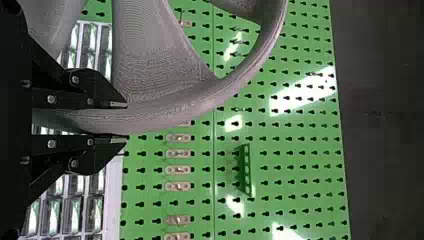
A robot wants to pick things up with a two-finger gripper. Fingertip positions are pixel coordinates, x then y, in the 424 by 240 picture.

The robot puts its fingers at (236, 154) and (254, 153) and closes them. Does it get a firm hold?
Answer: No

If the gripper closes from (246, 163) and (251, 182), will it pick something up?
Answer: No

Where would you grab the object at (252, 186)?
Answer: [[238, 166], [258, 170]]

